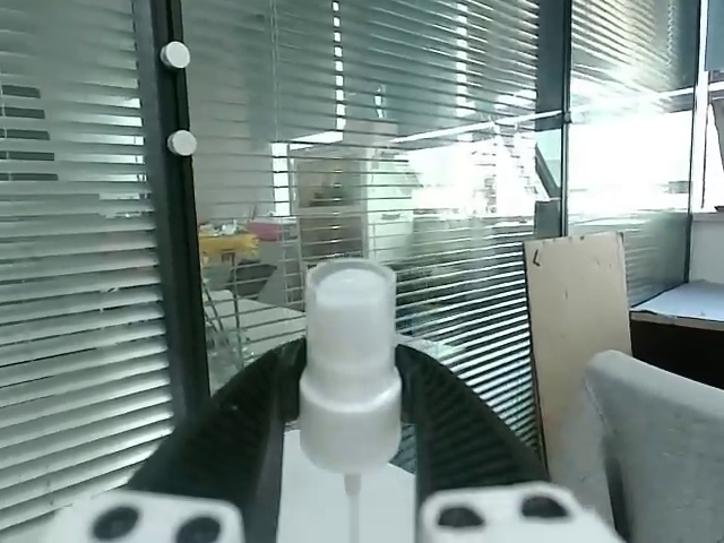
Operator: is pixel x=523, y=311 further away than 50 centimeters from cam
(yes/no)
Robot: yes
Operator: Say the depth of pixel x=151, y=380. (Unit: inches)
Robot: 26.5
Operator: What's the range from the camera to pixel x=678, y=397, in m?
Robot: 0.419
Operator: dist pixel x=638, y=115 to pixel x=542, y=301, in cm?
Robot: 71.7
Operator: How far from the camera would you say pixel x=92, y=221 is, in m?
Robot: 0.605
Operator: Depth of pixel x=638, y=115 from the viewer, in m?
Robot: 1.495
